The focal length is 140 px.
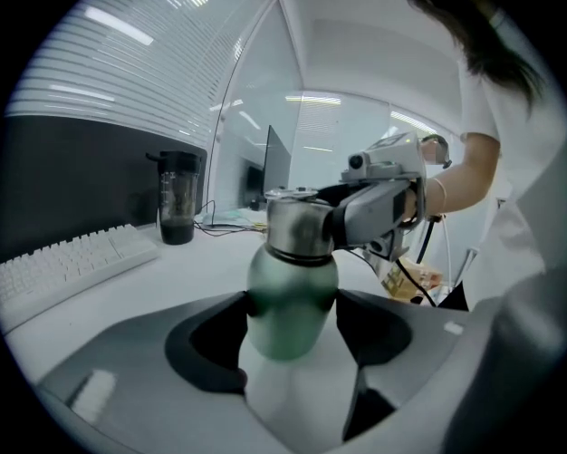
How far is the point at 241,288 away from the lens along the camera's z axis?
0.181 m

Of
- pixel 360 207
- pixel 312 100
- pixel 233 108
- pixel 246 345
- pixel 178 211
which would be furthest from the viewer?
pixel 312 100

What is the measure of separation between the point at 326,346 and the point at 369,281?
0.180 m

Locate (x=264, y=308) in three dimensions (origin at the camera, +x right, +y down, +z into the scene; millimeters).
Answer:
(-11, 47, 71)

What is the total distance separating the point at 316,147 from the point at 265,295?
1832 mm

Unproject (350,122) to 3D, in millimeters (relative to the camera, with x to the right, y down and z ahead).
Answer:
(840, -1315, 1354)

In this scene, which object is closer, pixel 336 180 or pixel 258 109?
pixel 258 109

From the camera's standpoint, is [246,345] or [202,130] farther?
[202,130]

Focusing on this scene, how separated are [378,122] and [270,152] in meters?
1.695

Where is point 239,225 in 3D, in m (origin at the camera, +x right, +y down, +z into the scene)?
(-0.143, -0.006, 0.432)

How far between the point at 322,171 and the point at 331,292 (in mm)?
1729

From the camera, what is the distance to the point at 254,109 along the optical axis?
64.0 cm

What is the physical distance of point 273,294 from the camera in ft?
0.222

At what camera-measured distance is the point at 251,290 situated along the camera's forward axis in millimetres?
77

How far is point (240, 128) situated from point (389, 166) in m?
0.734

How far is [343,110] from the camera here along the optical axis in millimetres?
1332

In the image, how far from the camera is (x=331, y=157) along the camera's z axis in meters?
1.512

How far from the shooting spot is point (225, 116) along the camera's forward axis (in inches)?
18.45

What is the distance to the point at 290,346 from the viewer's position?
0.247 feet

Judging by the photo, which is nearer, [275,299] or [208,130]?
[275,299]

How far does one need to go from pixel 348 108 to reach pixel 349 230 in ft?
6.971

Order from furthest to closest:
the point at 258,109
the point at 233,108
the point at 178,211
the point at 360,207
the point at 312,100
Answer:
1. the point at 312,100
2. the point at 258,109
3. the point at 233,108
4. the point at 178,211
5. the point at 360,207

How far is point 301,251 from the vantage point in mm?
67
